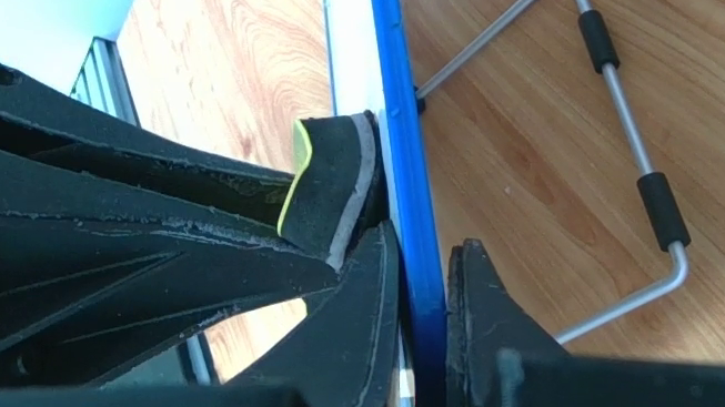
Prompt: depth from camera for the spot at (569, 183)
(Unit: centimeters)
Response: I'd say 28.6 cm.

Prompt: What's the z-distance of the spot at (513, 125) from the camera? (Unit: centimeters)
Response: It's roughly 31.4 cm from the lens.

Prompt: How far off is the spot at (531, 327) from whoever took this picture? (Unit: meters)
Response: 0.095 m from the camera.

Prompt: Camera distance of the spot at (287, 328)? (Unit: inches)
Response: I'd estimate 17.2 in.

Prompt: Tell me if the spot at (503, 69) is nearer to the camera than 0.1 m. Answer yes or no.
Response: no

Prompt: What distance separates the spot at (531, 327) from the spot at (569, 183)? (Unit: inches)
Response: roughly 8.0 in

